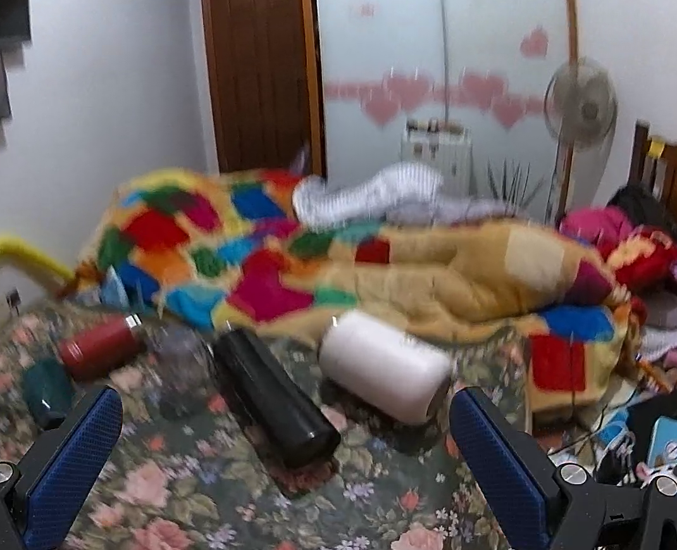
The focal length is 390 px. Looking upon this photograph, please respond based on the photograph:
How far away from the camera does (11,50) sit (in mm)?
958

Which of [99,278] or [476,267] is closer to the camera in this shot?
[476,267]

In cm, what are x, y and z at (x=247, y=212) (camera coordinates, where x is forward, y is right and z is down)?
(111.3, -26.3, -18.2)

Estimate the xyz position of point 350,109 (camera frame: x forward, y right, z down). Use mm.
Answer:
(2093, 91, -936)

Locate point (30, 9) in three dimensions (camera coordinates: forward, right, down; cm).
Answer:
(97.7, -125.4, -117.4)

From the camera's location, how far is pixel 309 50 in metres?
1.904

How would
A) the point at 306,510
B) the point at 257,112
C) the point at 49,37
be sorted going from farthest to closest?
the point at 257,112, the point at 49,37, the point at 306,510

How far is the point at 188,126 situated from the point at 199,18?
89.6cm

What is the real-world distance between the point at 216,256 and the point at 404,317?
49.8cm

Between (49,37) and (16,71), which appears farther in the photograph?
(49,37)

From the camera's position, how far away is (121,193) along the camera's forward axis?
111.3cm

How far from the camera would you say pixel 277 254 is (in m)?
0.891

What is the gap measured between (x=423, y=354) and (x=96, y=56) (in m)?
2.107

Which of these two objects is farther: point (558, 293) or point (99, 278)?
point (99, 278)

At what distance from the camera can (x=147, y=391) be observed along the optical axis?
439 millimetres

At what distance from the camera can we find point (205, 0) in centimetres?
231.9

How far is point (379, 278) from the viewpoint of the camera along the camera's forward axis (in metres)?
0.796

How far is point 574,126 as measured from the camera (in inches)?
57.15

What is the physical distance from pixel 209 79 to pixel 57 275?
199.1 centimetres

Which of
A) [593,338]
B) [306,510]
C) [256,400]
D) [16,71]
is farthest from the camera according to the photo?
[16,71]

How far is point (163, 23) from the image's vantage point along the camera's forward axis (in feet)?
6.760

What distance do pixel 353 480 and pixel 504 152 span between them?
213.4 cm

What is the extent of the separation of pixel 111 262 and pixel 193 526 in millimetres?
733
